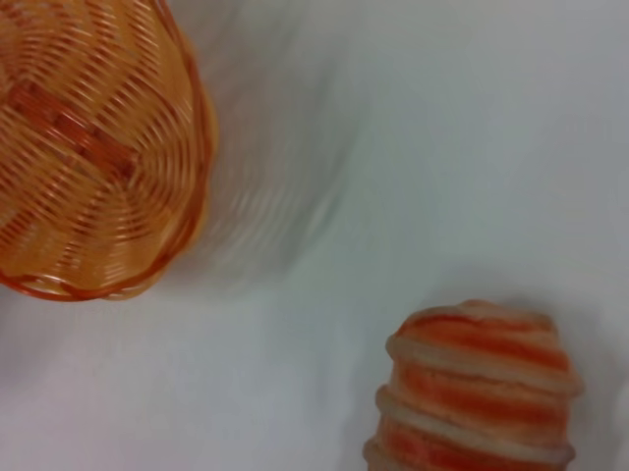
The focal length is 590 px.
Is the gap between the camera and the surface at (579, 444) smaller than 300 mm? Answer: Yes
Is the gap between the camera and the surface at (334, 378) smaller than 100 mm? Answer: No
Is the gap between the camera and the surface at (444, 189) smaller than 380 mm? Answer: Yes
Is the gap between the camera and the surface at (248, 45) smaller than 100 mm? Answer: No
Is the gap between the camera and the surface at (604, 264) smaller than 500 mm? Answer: Yes
